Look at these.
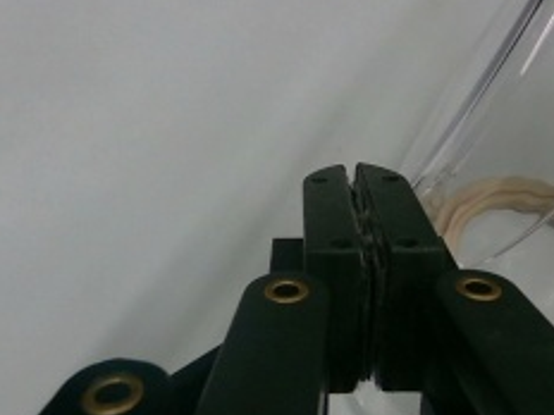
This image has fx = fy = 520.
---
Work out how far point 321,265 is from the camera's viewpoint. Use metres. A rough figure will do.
0.08 m
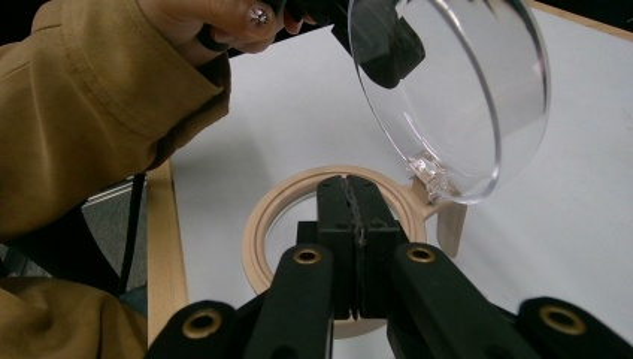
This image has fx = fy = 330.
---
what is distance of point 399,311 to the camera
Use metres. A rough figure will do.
0.07 m
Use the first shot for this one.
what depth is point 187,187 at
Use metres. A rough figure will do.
0.25 m
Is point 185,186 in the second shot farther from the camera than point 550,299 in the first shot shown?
Yes
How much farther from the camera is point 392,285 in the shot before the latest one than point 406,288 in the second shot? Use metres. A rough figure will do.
0.02 m
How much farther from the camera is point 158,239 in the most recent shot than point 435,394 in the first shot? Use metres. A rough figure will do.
0.19 m
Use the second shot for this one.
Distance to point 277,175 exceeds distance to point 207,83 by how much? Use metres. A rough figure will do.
0.08 m
